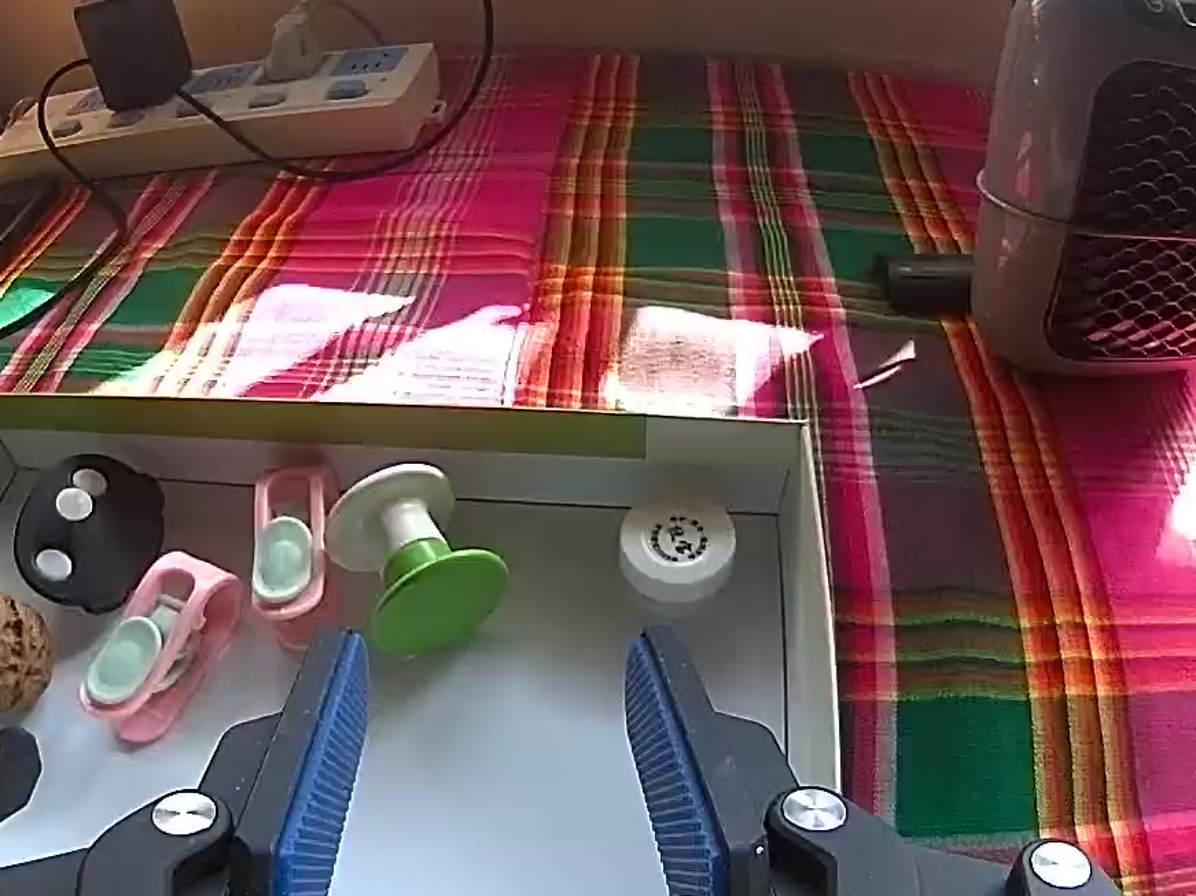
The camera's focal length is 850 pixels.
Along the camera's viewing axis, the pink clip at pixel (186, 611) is 18.6 centimetres out.
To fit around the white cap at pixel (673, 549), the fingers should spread 2.6 centimetres.
